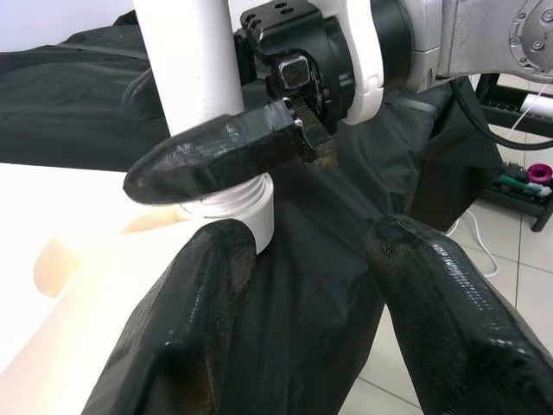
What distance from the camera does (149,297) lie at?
65 millimetres

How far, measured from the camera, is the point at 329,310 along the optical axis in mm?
168

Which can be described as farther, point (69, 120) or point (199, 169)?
point (69, 120)

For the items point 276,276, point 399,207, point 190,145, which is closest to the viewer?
point 190,145

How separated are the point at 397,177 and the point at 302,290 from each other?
0.14 m

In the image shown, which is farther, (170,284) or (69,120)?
(69,120)

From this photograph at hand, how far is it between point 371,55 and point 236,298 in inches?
4.32

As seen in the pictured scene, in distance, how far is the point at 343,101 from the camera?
14.6cm

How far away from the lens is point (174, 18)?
131 millimetres

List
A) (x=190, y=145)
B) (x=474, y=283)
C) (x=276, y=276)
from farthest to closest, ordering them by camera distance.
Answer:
(x=276, y=276) → (x=190, y=145) → (x=474, y=283)

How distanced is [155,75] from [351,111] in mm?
85

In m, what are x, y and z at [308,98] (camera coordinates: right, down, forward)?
(0.012, -0.045, 0.147)

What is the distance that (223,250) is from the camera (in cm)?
7.8

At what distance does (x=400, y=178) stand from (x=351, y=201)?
59 mm

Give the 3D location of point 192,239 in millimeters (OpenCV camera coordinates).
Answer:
(-20, 8, 83)

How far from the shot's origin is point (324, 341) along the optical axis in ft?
0.52

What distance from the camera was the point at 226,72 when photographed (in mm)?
141

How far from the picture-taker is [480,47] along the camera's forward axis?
0.15 m

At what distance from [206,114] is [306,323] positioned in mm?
103

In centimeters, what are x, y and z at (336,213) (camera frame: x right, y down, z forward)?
(3.7, 0.5, 22.7)

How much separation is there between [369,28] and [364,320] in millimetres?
128

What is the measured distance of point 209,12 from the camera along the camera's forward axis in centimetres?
13.0

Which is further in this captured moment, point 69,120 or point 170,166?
point 69,120
